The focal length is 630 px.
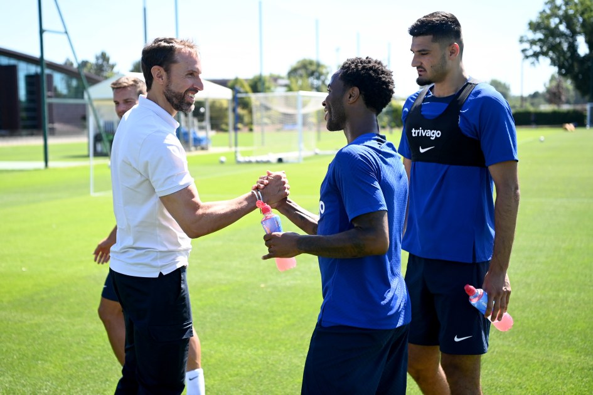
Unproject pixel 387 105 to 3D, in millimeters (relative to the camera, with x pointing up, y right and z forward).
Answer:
(458, 454, 3154)

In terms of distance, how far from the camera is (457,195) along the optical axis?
3572 millimetres

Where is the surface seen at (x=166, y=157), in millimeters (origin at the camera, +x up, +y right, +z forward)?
(205, -669, 3260)

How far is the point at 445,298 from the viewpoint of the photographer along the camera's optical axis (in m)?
3.59

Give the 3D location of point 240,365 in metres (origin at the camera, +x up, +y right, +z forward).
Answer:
(-1.34, -0.45, 5.06)

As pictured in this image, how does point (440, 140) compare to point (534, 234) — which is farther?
point (534, 234)

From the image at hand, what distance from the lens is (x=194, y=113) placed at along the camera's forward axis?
44.1 metres

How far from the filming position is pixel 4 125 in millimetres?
58188

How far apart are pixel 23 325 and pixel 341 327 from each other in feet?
14.5

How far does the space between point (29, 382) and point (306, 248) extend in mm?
3069

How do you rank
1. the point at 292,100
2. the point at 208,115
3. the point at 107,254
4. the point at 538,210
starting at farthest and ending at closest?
the point at 208,115, the point at 292,100, the point at 538,210, the point at 107,254

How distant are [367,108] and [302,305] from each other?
3.89 meters

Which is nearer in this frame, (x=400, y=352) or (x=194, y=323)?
(x=400, y=352)

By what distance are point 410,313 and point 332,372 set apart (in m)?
0.51

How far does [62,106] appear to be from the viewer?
6378cm

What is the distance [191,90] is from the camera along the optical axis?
3.60 m

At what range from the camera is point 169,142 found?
3.31 m

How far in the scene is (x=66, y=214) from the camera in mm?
12906

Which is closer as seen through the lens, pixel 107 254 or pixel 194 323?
pixel 107 254

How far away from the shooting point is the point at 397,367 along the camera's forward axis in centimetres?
309

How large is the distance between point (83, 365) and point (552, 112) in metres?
72.0

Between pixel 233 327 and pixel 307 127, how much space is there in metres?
25.8

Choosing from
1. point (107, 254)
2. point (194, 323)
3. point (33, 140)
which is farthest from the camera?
point (33, 140)
